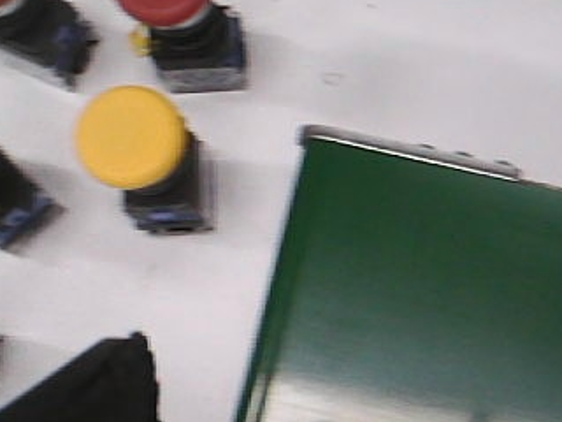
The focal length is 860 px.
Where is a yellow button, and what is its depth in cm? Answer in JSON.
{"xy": [130, 138], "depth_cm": 29.8}
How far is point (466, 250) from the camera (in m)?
0.294
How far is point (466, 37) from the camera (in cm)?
39.1
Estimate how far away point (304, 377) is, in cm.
28.2
